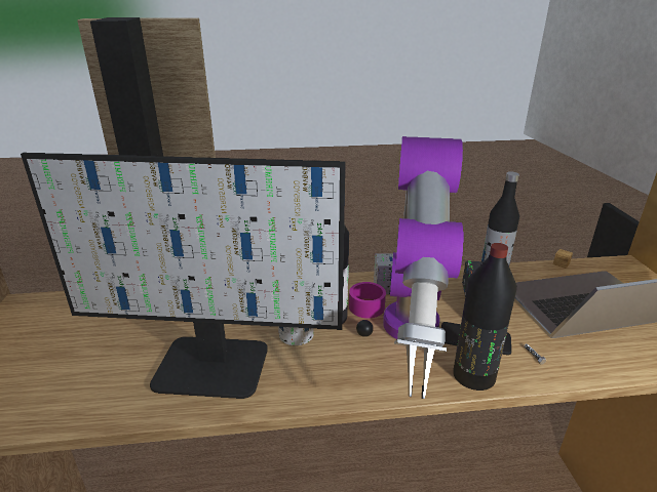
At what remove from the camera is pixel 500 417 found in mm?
2076

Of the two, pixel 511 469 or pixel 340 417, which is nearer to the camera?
pixel 340 417

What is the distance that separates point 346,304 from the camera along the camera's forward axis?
115.3 centimetres

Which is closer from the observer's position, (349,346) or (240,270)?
(240,270)

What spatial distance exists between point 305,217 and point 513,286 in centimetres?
40.1

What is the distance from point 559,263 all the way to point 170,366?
1101 millimetres

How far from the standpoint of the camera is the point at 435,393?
967mm

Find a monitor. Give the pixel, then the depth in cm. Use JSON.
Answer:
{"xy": [197, 251], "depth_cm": 88.8}

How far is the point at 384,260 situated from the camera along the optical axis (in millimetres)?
1250

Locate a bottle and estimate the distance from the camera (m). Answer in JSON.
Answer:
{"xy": [485, 321], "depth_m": 0.892}

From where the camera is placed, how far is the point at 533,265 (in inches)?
55.27

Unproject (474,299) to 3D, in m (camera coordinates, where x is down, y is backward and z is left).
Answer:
(0.100, -0.888, -0.272)

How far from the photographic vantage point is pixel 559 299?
1232 millimetres

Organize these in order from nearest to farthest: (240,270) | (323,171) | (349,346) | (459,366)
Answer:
(323,171) < (240,270) < (459,366) < (349,346)

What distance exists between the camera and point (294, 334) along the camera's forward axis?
1069 millimetres

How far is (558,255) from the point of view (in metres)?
1.390

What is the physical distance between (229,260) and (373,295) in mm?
476

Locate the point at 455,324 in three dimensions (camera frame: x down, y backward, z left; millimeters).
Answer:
(189, -1149, -305)

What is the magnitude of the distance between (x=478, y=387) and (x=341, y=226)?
17.70 inches
